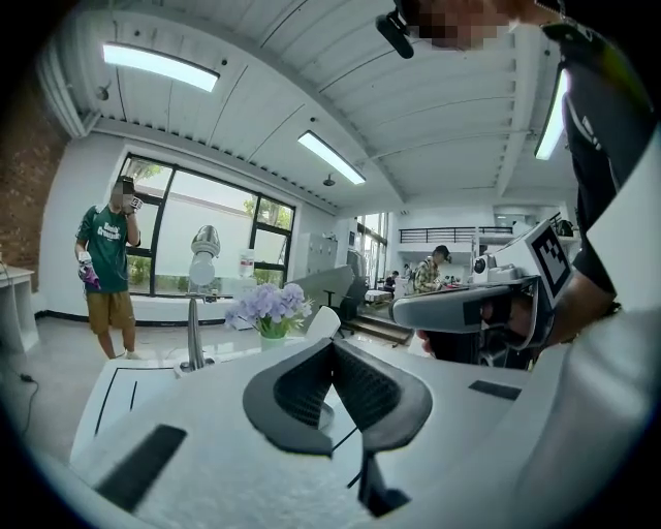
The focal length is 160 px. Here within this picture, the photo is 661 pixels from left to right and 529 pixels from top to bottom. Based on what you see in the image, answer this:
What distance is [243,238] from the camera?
2.705 meters

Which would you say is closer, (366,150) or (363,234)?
(366,150)

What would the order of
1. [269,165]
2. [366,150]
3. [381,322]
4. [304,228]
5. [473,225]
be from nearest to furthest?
[366,150] → [269,165] → [381,322] → [304,228] → [473,225]

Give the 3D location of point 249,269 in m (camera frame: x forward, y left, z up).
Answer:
(2.294, 1.288, -0.095)

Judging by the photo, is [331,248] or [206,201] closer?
[206,201]

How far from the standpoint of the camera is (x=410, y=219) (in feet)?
18.298

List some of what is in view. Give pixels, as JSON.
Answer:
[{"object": "flower", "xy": [268, 305]}]

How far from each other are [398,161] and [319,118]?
127.7 centimetres

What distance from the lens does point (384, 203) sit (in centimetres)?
323.7

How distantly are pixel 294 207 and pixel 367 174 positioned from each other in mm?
1809

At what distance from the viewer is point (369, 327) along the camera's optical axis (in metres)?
2.765

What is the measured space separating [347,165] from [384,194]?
1.548 meters

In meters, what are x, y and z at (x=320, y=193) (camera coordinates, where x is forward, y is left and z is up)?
(3.333, 0.236, 1.565)

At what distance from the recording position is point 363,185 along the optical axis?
2798 mm

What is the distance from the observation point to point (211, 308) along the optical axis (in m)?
2.075

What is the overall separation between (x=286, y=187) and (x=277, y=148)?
0.975 meters

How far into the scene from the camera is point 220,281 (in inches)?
95.94

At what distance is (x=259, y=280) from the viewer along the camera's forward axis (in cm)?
308.9
